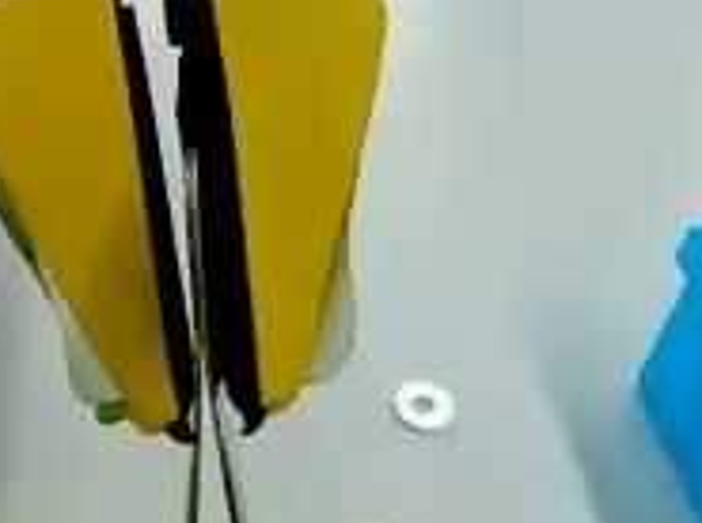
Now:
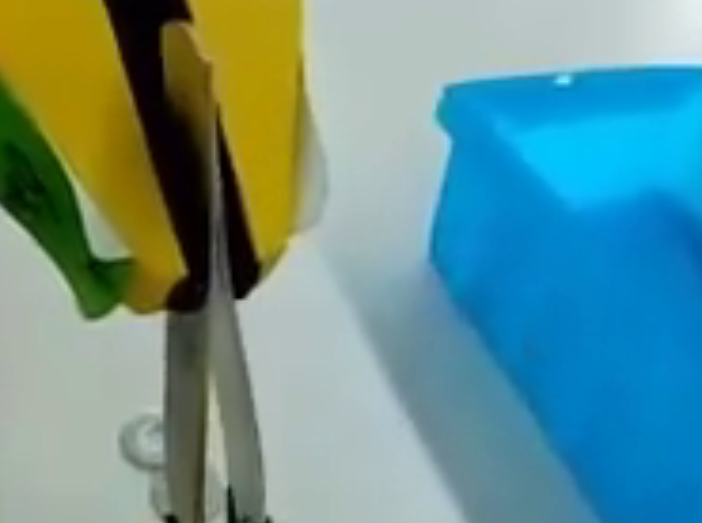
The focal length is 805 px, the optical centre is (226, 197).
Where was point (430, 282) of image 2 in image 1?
[637, 411]
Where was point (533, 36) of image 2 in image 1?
out of view
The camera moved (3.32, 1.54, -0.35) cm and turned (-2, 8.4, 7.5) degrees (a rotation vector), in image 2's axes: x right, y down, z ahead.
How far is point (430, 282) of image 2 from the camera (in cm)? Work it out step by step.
Match in image 1: (637, 411)
Lens distortion: too large to triangulate
Depth ≈ 22.3 cm
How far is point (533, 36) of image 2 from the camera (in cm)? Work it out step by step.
Match in image 1: out of view, so can't triangulate
Depth ≈ 36.1 cm
